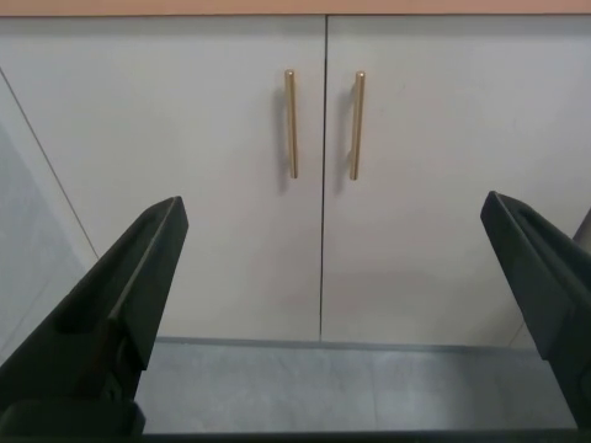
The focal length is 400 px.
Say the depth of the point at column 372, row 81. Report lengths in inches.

roughly 16.1 inches

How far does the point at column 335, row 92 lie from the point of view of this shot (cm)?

roughly 41.9 centimeters

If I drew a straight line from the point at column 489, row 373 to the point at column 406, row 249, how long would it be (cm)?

roughly 42.3 centimeters

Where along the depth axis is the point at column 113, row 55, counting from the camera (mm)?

roughly 407 millimeters

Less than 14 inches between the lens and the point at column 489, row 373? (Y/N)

N

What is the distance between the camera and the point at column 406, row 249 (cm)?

roughly 57.6 centimeters

